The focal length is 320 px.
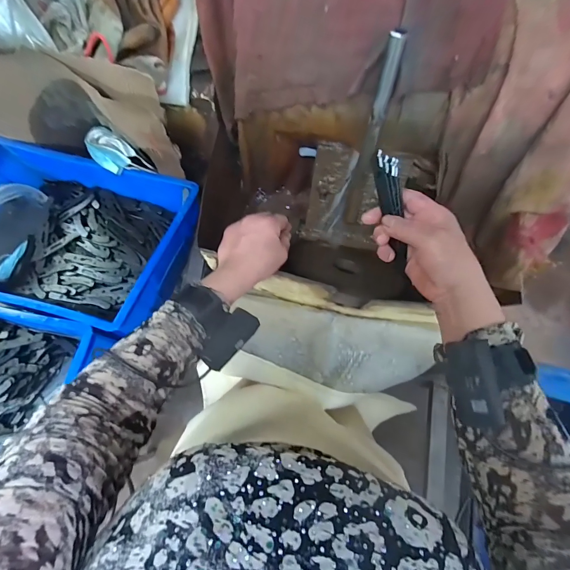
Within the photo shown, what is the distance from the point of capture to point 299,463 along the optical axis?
223 mm

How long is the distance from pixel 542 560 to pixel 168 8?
0.768 m

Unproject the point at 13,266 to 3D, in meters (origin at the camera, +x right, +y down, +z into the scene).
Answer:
(-0.538, -0.037, 0.637)

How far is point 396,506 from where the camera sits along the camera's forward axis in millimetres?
208

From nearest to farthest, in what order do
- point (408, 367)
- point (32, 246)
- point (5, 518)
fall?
point (5, 518) → point (408, 367) → point (32, 246)

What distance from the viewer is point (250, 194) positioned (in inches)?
26.69

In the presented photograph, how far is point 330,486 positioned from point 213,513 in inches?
2.94

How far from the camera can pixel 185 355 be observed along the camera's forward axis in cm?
33.6

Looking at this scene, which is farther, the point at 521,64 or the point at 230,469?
the point at 521,64

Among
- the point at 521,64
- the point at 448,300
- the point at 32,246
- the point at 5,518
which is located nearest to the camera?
the point at 5,518

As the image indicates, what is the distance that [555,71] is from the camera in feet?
1.282

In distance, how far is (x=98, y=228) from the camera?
65.8 centimetres

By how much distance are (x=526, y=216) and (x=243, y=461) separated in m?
0.505

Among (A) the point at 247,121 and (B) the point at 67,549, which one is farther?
(A) the point at 247,121

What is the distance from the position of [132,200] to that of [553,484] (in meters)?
0.757

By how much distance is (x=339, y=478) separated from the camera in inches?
8.57

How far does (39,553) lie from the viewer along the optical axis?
169 millimetres

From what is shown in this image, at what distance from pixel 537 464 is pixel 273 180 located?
58.6 centimetres

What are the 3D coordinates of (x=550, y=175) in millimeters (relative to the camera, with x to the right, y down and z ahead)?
(346, -142, 425)

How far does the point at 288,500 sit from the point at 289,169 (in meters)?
0.563

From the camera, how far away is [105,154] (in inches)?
22.85

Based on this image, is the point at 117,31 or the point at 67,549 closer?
the point at 67,549

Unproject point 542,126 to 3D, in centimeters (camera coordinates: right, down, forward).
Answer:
(33.3, -20.5, 42.2)
